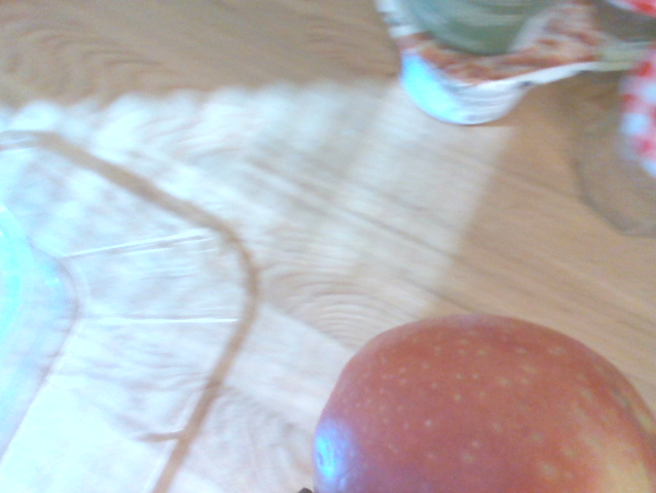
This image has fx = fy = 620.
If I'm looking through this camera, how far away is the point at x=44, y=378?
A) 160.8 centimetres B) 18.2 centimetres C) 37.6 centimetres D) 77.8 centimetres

C)

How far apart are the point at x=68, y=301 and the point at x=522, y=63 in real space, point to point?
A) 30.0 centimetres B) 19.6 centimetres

A)

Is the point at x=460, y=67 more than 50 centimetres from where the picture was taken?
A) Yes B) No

B)

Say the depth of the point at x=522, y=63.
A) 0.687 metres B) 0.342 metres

B)

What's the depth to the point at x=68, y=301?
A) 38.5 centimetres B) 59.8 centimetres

A)

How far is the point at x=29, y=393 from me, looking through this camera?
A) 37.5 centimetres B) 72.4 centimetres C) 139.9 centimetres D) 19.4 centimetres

A)

